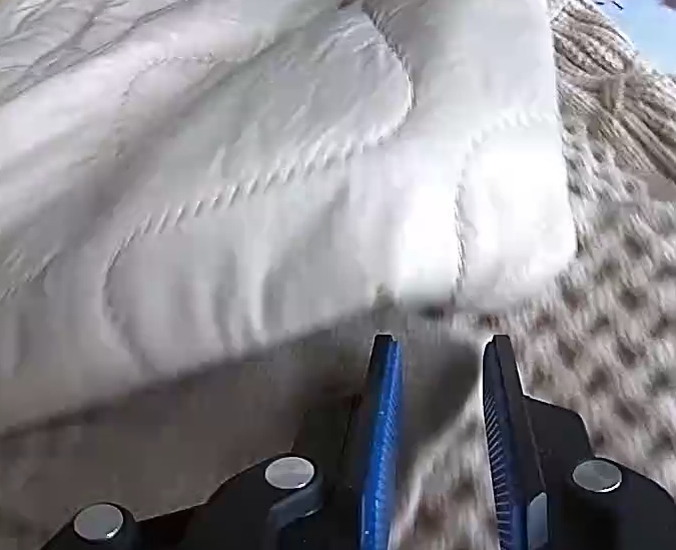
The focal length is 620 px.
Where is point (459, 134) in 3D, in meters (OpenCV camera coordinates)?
(0.026, -0.030, 0.130)

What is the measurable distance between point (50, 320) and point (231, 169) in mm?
54

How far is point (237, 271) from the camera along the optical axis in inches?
4.93

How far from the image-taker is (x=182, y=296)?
126 mm

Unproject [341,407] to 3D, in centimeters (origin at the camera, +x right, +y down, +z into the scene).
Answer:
(0.0, 2.2, 9.9)

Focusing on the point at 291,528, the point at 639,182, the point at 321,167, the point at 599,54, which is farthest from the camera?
the point at 599,54

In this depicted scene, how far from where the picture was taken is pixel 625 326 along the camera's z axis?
13.3 cm

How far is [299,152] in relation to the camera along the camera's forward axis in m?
0.128

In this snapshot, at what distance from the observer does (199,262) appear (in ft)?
0.413

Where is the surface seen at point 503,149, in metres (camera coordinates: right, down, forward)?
(0.036, -0.027, 0.130)

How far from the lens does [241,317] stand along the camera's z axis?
4.95 inches

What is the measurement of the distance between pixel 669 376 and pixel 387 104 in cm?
8.9

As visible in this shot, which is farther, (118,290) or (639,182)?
(639,182)

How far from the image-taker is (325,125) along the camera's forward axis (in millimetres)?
131

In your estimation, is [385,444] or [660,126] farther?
[660,126]

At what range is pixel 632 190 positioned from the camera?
0.177 meters

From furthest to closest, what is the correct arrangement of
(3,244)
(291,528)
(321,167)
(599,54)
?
(599,54) > (3,244) > (321,167) > (291,528)

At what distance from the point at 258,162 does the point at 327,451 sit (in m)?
0.065

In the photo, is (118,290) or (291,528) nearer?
(291,528)

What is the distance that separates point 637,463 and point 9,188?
0.569 ft

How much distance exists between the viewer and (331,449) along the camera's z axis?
0.293 feet

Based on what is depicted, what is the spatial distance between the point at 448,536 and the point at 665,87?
0.547 ft

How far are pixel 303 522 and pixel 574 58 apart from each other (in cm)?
21.1
